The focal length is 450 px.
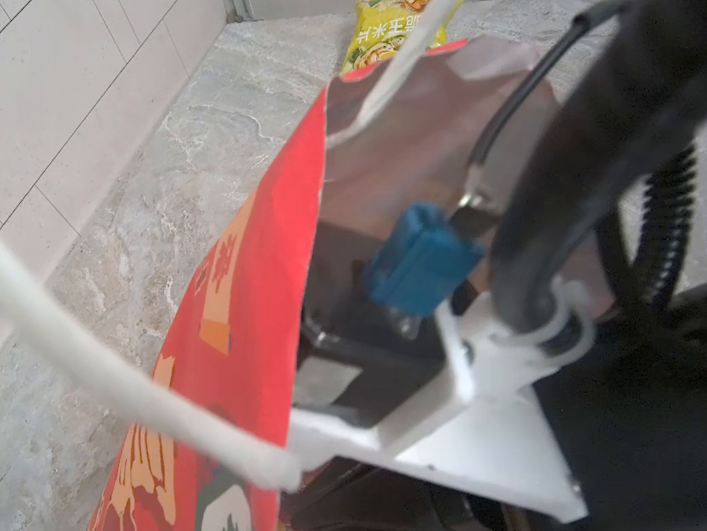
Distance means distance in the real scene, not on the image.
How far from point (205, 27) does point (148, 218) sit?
1.279 feet

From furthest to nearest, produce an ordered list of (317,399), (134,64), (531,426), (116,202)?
(134,64), (116,202), (531,426), (317,399)

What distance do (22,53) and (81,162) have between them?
130mm

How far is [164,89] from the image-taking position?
0.68 m

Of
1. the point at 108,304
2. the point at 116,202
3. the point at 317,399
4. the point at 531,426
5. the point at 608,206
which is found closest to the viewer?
the point at 608,206

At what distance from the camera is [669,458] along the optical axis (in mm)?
134

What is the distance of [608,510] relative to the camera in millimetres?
137

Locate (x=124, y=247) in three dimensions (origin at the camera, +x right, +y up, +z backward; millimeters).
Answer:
(-275, 21, -496)

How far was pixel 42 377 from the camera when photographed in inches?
15.92

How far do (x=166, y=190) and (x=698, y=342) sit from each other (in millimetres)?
531

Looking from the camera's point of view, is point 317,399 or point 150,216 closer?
point 317,399

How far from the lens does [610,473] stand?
137mm

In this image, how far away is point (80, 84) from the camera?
1.759ft

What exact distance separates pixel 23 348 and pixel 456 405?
515mm

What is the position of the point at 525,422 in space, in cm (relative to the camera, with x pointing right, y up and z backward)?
(4.6, -4.2, -13.7)

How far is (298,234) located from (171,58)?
0.72 metres

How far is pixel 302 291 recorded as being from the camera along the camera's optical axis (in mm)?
84

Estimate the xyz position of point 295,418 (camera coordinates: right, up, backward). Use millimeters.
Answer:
(-14, -34, -102)

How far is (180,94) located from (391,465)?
0.68 m

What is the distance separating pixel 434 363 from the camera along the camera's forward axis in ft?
0.32

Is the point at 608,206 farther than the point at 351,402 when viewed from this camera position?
No

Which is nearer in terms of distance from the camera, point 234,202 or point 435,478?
point 435,478

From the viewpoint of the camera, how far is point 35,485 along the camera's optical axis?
337mm
